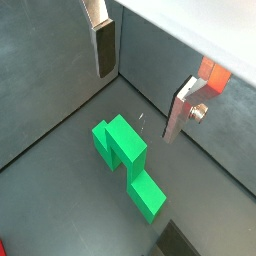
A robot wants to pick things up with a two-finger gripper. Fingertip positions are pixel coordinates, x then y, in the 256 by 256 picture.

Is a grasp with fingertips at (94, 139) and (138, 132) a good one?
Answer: Yes

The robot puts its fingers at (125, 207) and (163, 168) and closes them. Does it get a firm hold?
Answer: No

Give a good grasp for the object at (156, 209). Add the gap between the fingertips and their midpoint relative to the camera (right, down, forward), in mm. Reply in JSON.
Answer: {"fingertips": [[101, 161], [139, 132]], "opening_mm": 73, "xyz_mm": [-5, 21, 254]}

